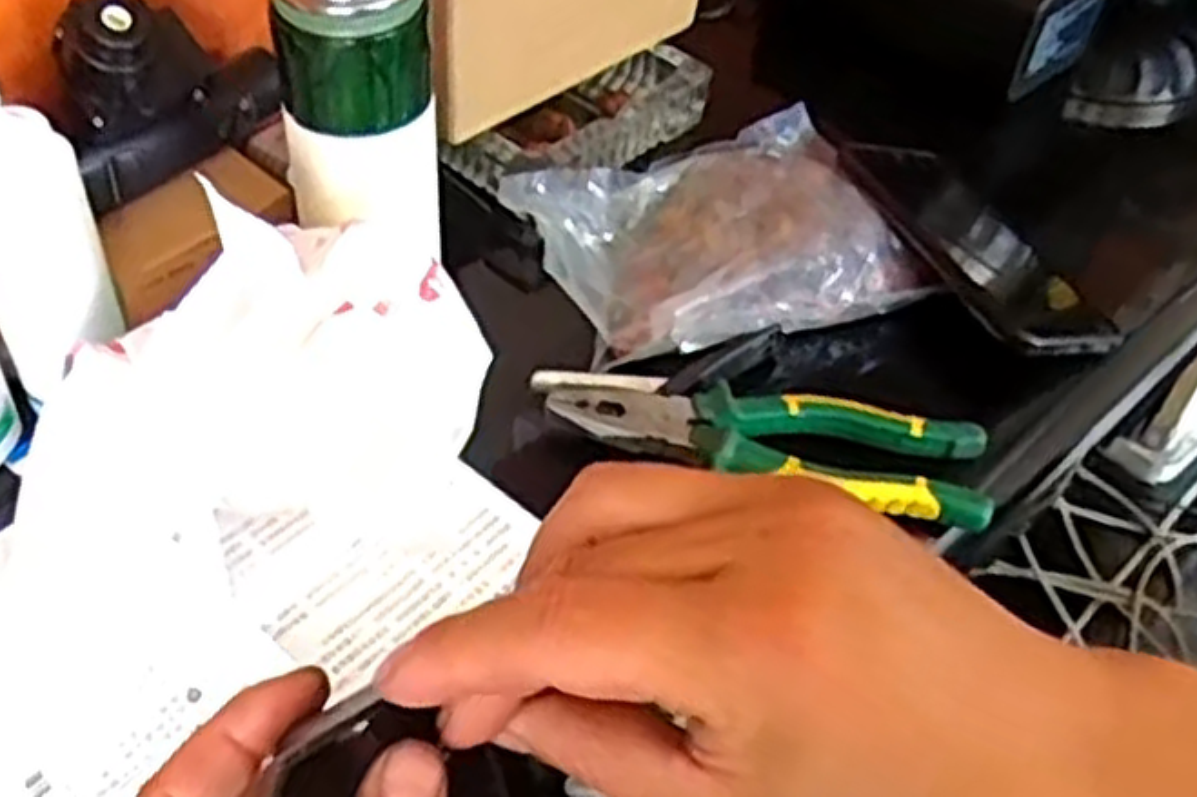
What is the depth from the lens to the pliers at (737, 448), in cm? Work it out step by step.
Opposite edges: (530, 376), (974, 459)
Actual span parallel to the image plane ≈ 20.4 cm
Span in the image = √((974 − 530)² + (459 − 376)²) = 452 px
Focal length ≈ 1210 px
Distance = focal length × actual span ÷ span in the image = 1210 × 20.4 ÷ 452 = 54.6 cm
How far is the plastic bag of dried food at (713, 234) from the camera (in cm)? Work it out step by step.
Opposite edges: (498, 193), (931, 290)
Actual span parallel to the image plane ≈ 22.6 cm
Span in the image = √((931 − 498)² + (290 − 193)²) = 444 px
Distance = focal length × actual span ÷ span in the image = 1210 × 22.6 ÷ 444 = 61.6 cm
